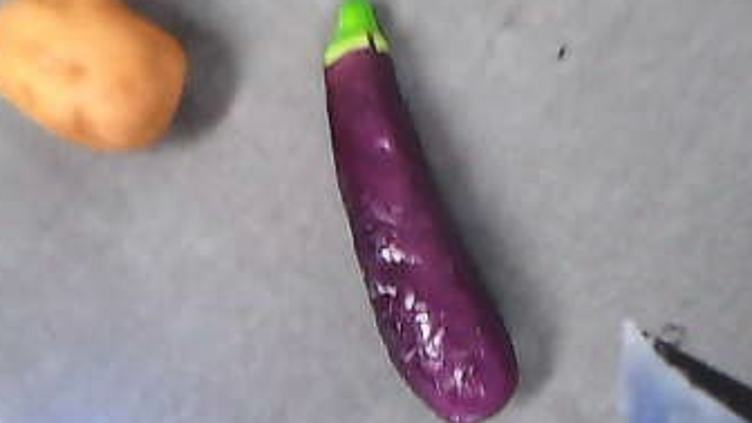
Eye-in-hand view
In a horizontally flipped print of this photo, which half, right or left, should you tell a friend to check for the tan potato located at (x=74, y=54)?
Right
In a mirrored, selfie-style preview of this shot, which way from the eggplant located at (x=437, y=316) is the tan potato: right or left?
Right
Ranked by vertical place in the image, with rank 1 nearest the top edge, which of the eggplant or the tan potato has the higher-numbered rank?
The eggplant
